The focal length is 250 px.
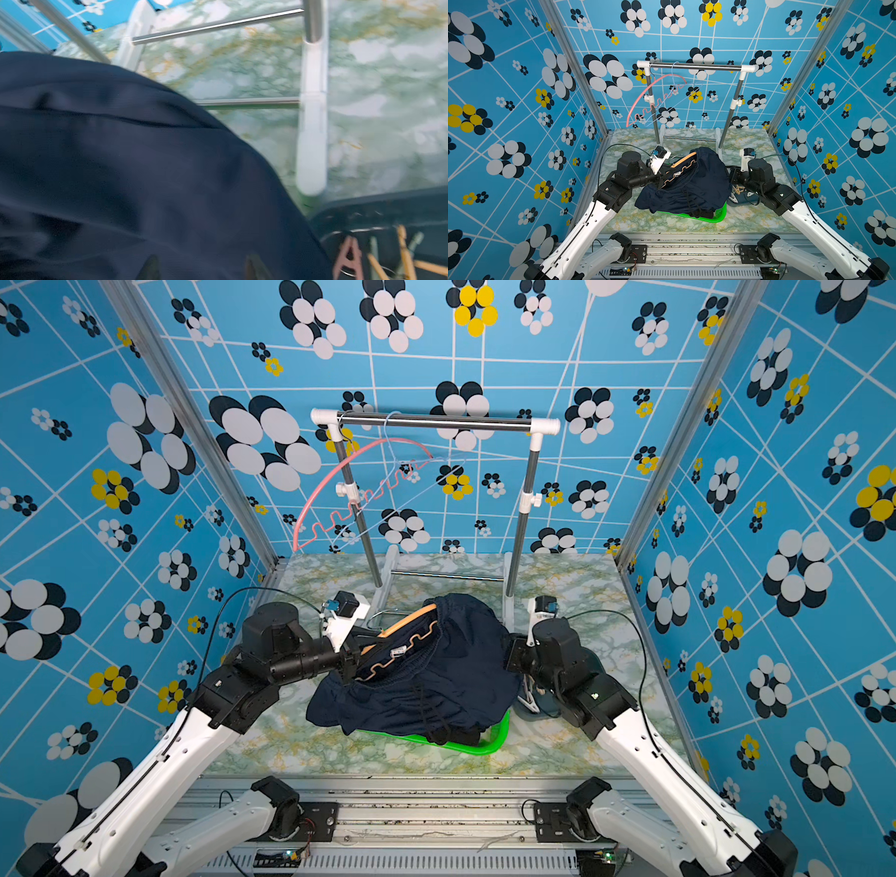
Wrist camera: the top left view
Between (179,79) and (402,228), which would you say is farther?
(179,79)

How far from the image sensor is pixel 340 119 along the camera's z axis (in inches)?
13.94

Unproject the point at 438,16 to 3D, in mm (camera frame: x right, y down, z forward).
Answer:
(283, -155, 366)

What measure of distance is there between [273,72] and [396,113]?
17.0 cm

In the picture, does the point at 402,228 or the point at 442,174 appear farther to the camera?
the point at 442,174

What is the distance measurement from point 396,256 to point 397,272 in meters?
0.014

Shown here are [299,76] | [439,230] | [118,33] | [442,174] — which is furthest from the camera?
[118,33]

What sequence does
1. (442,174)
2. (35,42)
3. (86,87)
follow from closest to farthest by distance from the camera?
(86,87)
(442,174)
(35,42)

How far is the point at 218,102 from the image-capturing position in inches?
14.90

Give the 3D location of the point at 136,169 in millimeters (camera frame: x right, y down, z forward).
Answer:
(-54, 17, 151)

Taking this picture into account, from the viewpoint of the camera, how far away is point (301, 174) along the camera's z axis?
297mm

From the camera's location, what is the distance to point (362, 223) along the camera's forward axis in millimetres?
286

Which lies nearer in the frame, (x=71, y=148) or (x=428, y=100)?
(x=71, y=148)

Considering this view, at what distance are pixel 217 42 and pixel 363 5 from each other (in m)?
0.240

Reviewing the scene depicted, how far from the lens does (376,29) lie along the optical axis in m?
0.387

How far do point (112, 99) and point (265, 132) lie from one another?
0.901ft

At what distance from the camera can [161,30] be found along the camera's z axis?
56.4 centimetres

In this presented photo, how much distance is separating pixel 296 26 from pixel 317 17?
0.431 feet

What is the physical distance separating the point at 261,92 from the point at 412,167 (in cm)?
20.5

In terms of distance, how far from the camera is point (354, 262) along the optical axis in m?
0.279

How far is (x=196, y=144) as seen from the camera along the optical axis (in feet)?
0.515

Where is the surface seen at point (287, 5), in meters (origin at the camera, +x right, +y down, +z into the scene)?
(0.113, -0.227, 0.463)

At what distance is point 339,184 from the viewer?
1.063 ft
